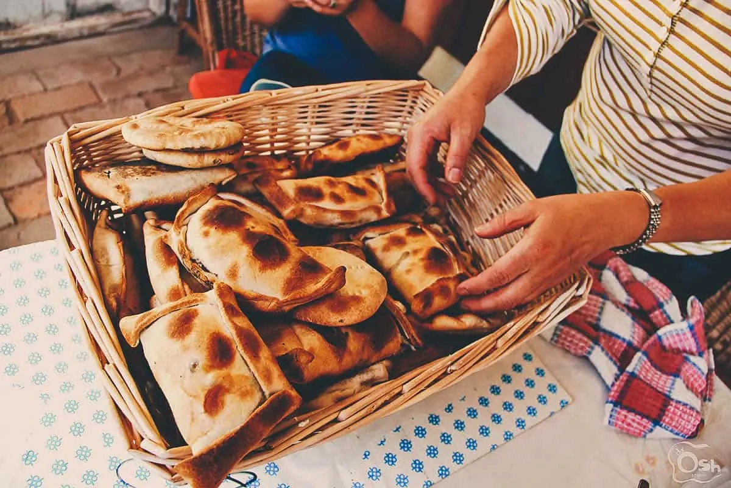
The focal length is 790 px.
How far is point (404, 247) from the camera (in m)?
0.840
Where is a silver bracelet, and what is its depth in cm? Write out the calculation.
Location: (650, 222)
Edges: (632, 252), (654, 193)
Apparent size = sqrt((654 - 632)^2 + (252 - 193)^2) = 63 px
Actual size: about 6.2 cm
Distance = focal length * actual size / apparent size = 790 * 6.2 / 63 = 77.7 cm
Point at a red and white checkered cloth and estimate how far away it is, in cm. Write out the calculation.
Location: (642, 351)
Edges: (592, 260), (690, 437)
Apparent size = sqrt((690 - 592)^2 + (437 - 260)^2) = 202 px
Actual size: about 22.0 cm
Distance = focal length * actual size / apparent size = 790 * 22.0 / 202 = 86.0 cm
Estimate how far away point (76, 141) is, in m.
0.829
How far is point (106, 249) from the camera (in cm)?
76.3
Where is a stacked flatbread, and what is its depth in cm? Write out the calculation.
Location: (186, 139)
Edges: (122, 135), (240, 144)
Apparent size = sqrt((240 - 122)^2 + (144 - 135)^2) = 118 px
Actual size: about 11.9 cm
Distance = focal length * actual size / apparent size = 790 * 11.9 / 118 = 79.7 cm
